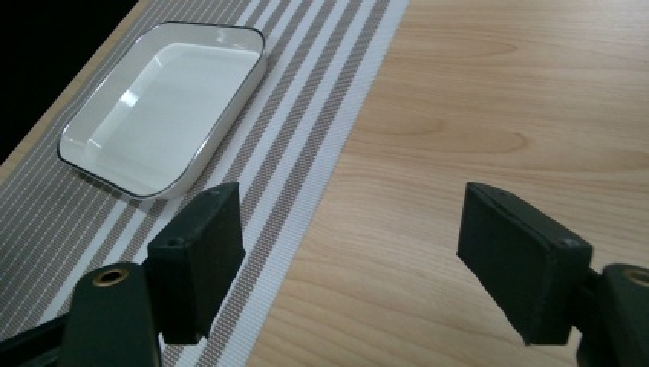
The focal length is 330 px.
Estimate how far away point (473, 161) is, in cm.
17.3
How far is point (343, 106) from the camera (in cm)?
21.6
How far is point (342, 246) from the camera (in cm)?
17.4
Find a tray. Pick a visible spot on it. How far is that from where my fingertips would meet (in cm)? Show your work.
Where the fingertips would meet: pixel (350, 202), depth ≈ 11.2 cm
Tray: pixel (164, 104), depth ≈ 27.5 cm
Ahead = object depth − fingertip depth = 27.5 − 11.2 = 16.3 cm
Right of the fingertips ≈ -14.1 cm
Down from the fingertips ≈ -7.2 cm
Distance = √(ahead² + right² + down²) = √(16.3² + (-14.1)² + (-7.2)²) = 22.7 cm
